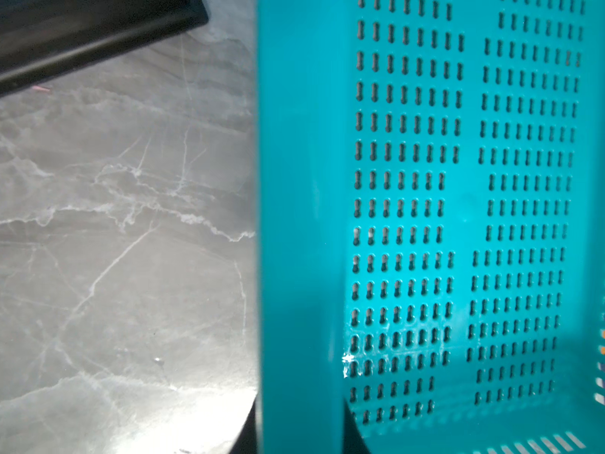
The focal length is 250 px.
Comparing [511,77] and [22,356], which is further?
[511,77]

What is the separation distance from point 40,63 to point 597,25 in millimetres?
315

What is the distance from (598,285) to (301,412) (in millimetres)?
239

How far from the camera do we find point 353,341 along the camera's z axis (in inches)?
5.77

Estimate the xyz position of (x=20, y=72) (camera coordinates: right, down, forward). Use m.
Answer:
(-0.126, -0.064, 0.111)

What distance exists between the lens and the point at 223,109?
132 millimetres

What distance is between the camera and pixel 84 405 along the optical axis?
13.4 cm

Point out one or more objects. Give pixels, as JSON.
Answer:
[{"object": "teal basket", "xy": [297, 235]}]

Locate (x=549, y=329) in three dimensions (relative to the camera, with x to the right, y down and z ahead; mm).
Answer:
(172, 66, 181)

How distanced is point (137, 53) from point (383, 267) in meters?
0.165

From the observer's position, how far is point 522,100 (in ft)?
0.509

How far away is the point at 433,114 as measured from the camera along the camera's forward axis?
14.3 centimetres

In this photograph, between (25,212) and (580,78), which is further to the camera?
(580,78)

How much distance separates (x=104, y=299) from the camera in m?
0.130

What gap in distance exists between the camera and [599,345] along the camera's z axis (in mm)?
181

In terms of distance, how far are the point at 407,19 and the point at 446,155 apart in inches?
2.81

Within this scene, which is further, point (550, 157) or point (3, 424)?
point (550, 157)

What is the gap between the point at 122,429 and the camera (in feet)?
0.455
